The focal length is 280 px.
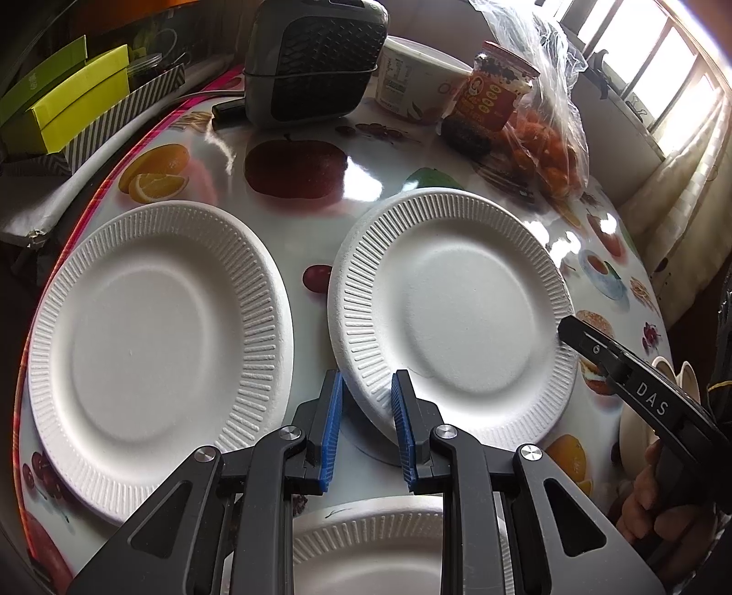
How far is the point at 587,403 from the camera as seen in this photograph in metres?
0.160

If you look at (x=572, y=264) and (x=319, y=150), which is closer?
(x=319, y=150)

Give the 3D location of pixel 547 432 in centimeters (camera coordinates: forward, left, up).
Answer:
(12.6, -10.6, -7.2)

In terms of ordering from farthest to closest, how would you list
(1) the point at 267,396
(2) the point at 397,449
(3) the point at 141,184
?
(3) the point at 141,184
(2) the point at 397,449
(1) the point at 267,396

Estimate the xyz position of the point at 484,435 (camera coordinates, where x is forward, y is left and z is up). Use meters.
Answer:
(0.126, -0.063, -0.067)

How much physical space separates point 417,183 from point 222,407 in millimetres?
207

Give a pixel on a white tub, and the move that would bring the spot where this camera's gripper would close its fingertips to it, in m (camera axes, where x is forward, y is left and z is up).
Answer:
[411, 78], offset (0.089, -0.051, 0.275)

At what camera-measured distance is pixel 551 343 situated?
6.25 inches

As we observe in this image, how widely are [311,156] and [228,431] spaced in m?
0.197

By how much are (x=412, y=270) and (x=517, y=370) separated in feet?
0.296

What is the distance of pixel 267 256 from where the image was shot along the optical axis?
125 mm

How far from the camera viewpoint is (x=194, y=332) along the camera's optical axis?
0.378ft

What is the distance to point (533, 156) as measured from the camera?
25.9 centimetres

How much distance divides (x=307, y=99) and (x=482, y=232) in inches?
6.85

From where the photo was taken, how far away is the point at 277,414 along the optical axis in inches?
3.87

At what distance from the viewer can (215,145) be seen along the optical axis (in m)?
0.180

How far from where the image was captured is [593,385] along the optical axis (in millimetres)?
170

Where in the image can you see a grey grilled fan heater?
(315, 59)

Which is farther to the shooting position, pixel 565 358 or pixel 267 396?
pixel 565 358
